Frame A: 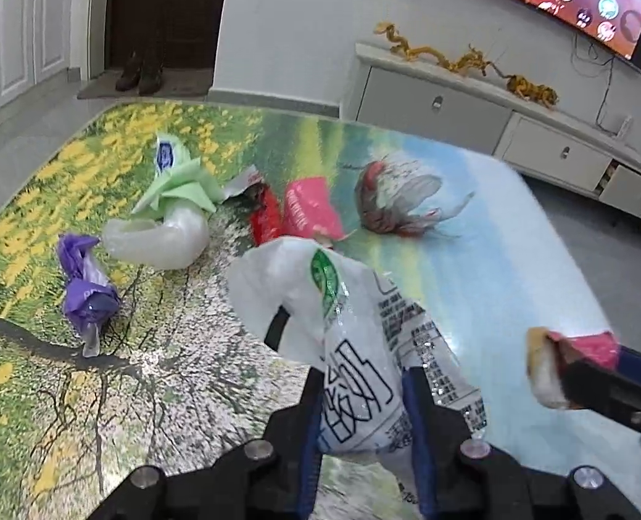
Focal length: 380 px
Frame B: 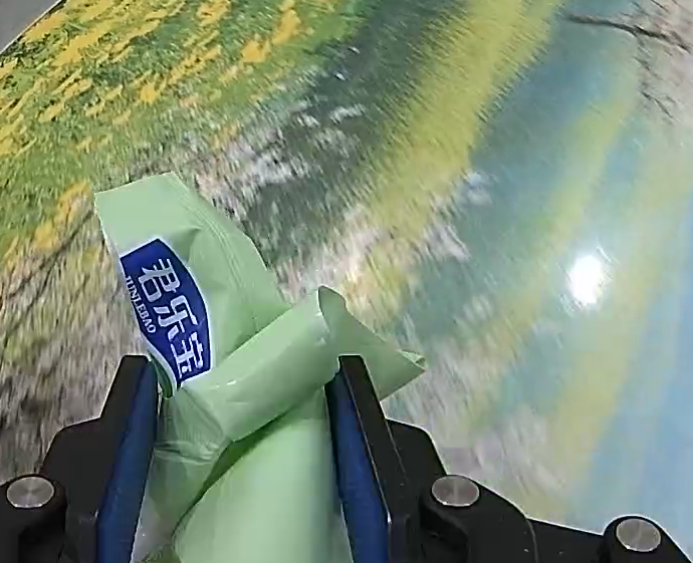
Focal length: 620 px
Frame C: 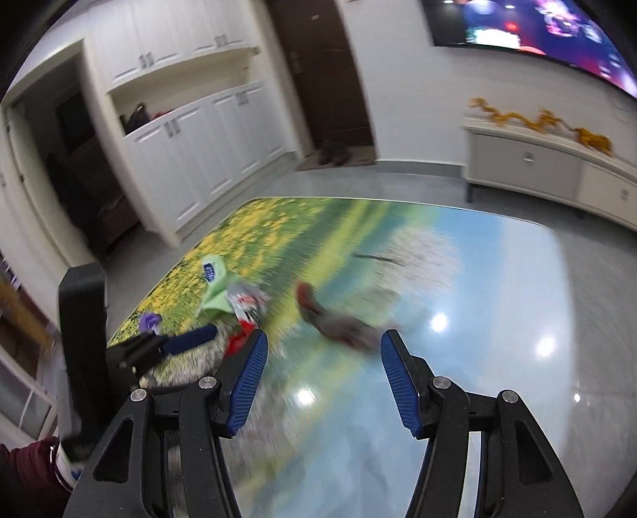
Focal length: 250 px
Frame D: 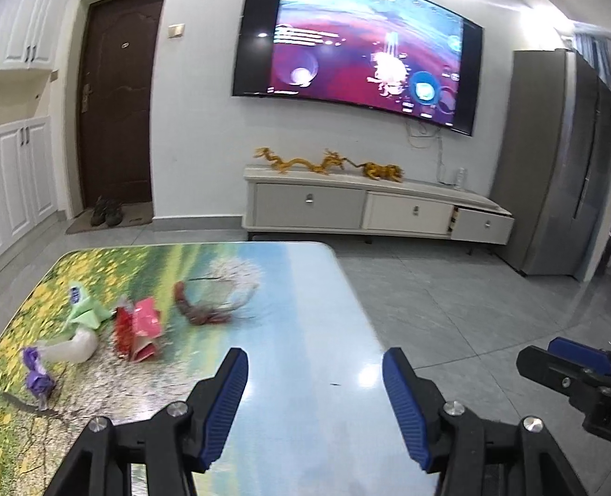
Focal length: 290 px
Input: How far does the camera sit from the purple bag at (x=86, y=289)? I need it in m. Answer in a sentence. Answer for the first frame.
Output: The distance between the lens and the purple bag at (x=86, y=289) is 0.181 m.
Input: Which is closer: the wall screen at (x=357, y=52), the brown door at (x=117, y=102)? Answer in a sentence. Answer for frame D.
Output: Measured from the camera, the closer of the wall screen at (x=357, y=52) and the brown door at (x=117, y=102) is the wall screen.
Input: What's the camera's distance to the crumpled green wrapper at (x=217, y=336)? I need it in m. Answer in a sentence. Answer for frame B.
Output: Seen from the camera, the crumpled green wrapper at (x=217, y=336) lies at a depth of 0.114 m.
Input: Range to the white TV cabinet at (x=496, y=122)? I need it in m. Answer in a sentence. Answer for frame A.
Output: The camera sees the white TV cabinet at (x=496, y=122) at a depth of 1.290 m.
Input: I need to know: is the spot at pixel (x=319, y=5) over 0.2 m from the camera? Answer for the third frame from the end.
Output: yes
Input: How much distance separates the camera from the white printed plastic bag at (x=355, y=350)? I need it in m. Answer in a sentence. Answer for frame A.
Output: The depth of the white printed plastic bag at (x=355, y=350) is 0.092 m.
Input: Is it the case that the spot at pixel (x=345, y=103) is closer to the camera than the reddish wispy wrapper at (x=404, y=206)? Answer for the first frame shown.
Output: no
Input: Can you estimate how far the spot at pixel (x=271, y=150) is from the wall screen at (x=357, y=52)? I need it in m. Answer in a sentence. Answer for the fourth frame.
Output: Measured point to point, the wall screen at (x=357, y=52) and the spot at pixel (x=271, y=150) are 0.763 m apart.
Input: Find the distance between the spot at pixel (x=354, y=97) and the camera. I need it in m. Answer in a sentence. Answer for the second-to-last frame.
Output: The spot at pixel (x=354, y=97) lies at roughly 1.730 m from the camera.
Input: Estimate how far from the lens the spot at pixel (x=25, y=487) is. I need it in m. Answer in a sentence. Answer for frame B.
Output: Along the camera's viewing axis, the spot at pixel (x=25, y=487) is 0.074 m out.
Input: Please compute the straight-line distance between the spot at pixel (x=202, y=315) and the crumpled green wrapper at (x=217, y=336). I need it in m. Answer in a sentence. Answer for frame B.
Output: The direct distance between the spot at pixel (x=202, y=315) and the crumpled green wrapper at (x=217, y=336) works out to 0.005 m.
